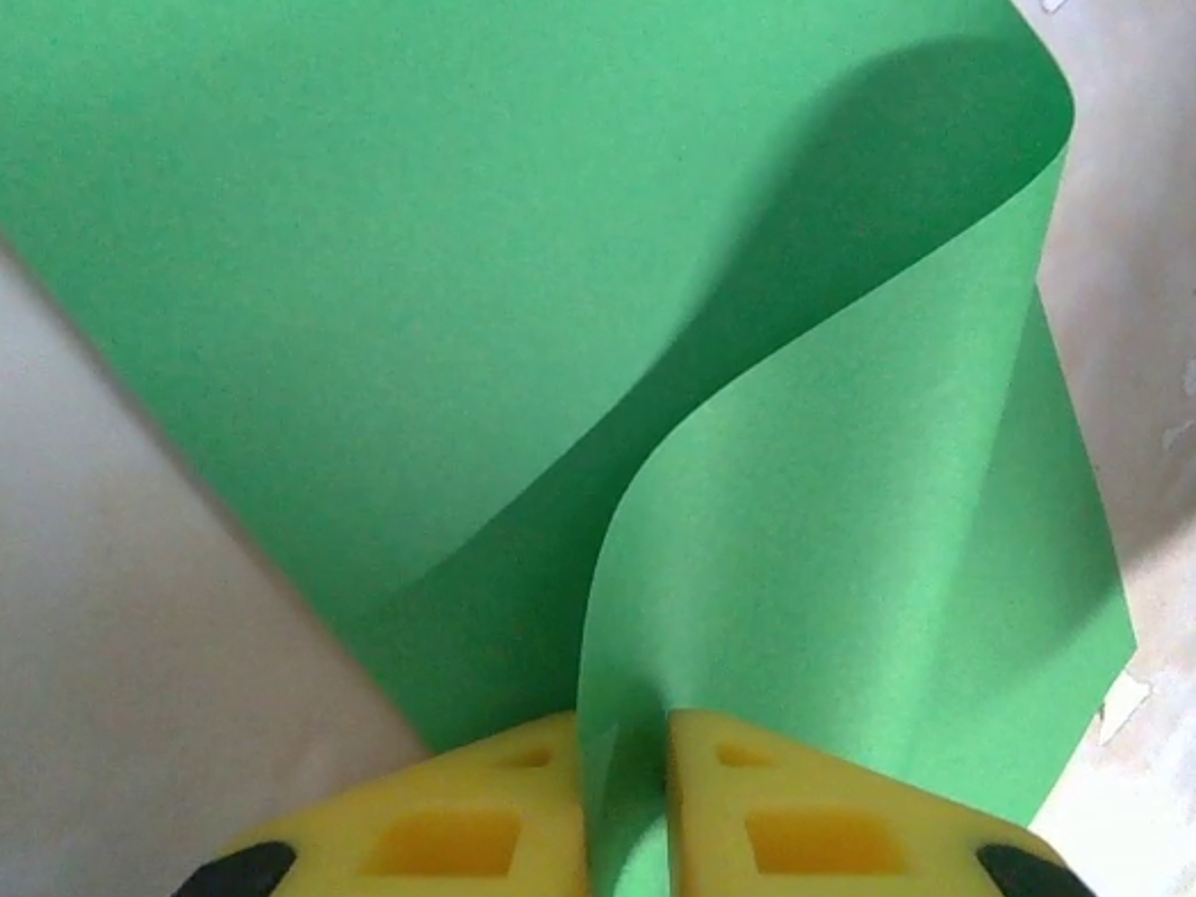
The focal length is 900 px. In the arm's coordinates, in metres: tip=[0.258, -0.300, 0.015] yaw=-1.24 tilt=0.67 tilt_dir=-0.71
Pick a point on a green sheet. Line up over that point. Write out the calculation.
Green sheet: at (552, 237)
Spot straight below the gripper: (632, 753)
Error right in the image ≈ -0.009 m
Error up in the image ≈ 0.053 m
Image right, in the arm's axes = (cos(yaw), sin(yaw)) = (cos(-1.24), sin(-1.24)) = (0.325, -0.946)
Image up, in the arm's axes = (-sin(yaw), cos(yaw)) = (0.946, 0.325)
Move = error right × image right + error up × image up = -0.009 × (0.325, -0.946) + 0.053 × (0.946, 0.325) = (0.047, 0.026) m
New position = tip + move = (0.258, -0.300) + (0.047, 0.026) = (0.305, -0.274) m
Length of the move = √(0.047² + 0.026²) = 0.054 m
Already lined up (within 0.02 m)? 0.054 ≥ 0.02, so no
